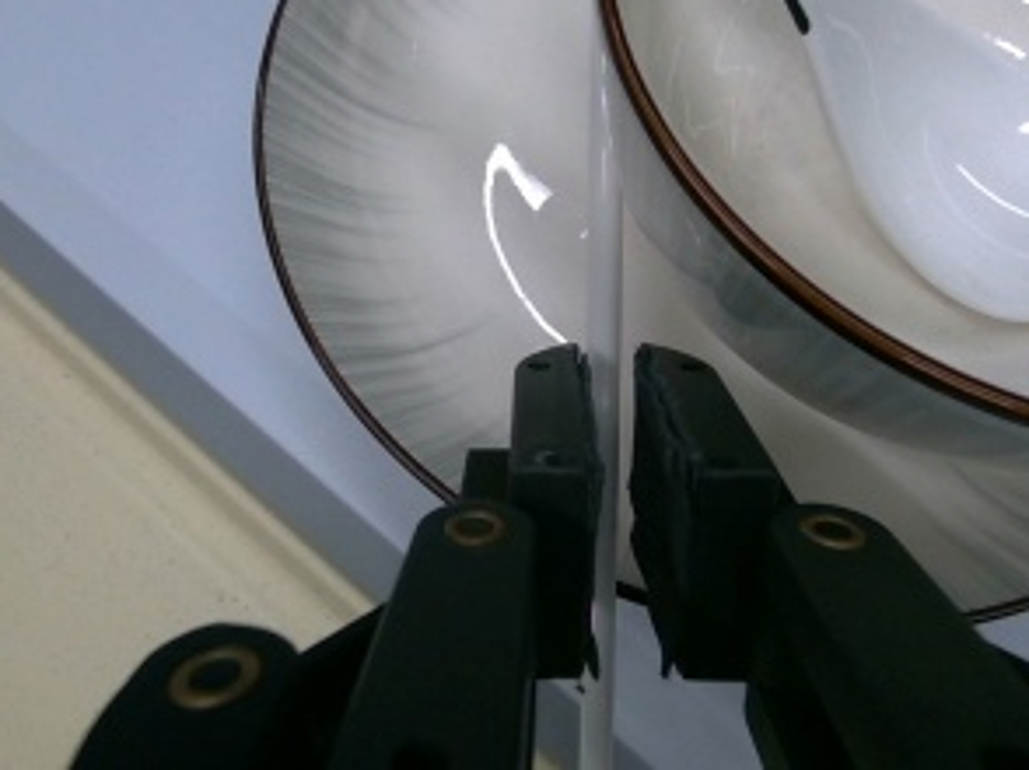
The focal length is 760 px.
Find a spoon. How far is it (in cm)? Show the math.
Pixel: (978, 166)
Endpoints: (857, 180), (991, 46)
Apparent span = √((991 − 857)² + (180 − 46)²) = 190 px
Physical span ≈ 3.6 cm
Depth = focal length × physical span ÷ apparent span = 760 × 3.6 ÷ 190 = 14.4 cm
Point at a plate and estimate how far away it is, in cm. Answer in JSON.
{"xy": [432, 54], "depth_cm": 15.7}
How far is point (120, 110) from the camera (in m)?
0.167
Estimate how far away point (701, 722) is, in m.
0.127
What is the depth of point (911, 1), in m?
0.152
